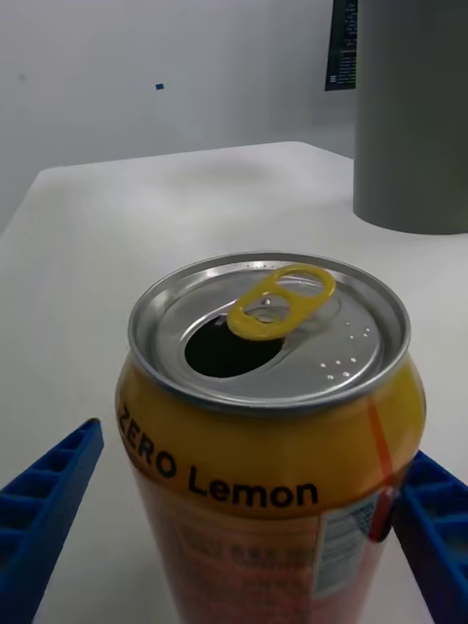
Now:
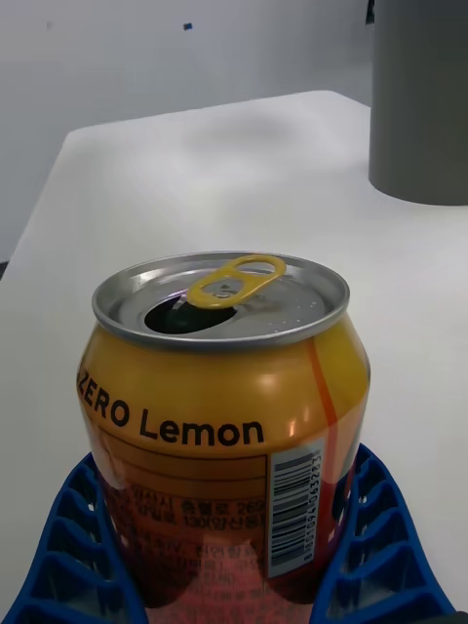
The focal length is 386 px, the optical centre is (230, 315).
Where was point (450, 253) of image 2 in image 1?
[450, 275]
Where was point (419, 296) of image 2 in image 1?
[431, 316]
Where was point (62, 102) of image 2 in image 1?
[33, 150]
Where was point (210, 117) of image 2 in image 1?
[186, 161]
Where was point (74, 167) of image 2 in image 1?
[47, 200]
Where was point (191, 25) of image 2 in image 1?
[163, 86]
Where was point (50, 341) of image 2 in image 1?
[20, 371]
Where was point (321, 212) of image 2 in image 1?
[311, 240]
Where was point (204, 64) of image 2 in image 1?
[175, 120]
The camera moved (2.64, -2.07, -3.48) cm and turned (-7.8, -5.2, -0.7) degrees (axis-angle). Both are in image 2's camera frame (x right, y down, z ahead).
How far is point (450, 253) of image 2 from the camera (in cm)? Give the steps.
Match in image 1: (450, 275)
Lens distortion: small
With the camera's turn undone = (450, 275) rotated by (7.8, 5.2, 0.7) degrees = (506, 220)
Disparity in x = 506 - 450 = 56 px
Pixels from centre = 506 - 230 = 276 px
Depth = (focal length * move right - pixels from centre * move ahead) / disparity = (386 * 2.64 - 276 * (-3.48)) / 56 = (1019.04 - (-960.48)) / 56 = 1979.52 / 56 = 35.3 cm
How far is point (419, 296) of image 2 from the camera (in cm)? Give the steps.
Match in image 1: (431, 316)
Lens distortion: small
With the camera's turn undone = (431, 316) rotated by (7.8, 5.2, 0.7) degrees = (480, 265)
Disparity in x = 480 - 419 = 61 px
Pixels from centre = 480 - 230 = 250 px
Depth = (focal length * move right - pixels from centre * move ahead) / disparity = (386 * 2.64 - 250 * (-3.48)) / 61 = (1019.04 - (-870)) / 61 = 1889.04 / 61 = 31.0 cm
